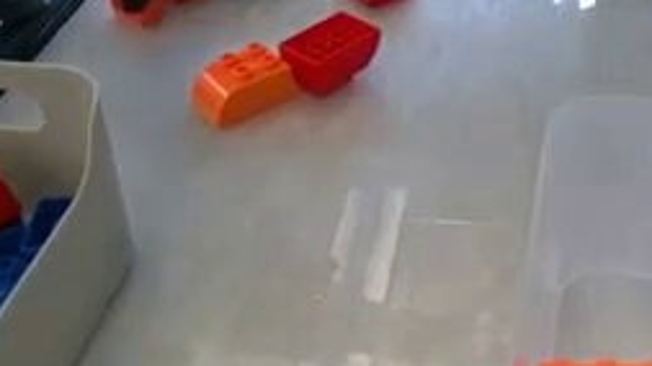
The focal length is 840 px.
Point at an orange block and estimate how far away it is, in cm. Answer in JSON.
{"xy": [243, 86], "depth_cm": 43.1}
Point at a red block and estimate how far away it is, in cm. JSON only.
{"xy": [331, 50], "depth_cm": 44.9}
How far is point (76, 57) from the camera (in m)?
0.490
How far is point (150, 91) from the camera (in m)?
0.465
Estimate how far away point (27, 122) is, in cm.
36.2
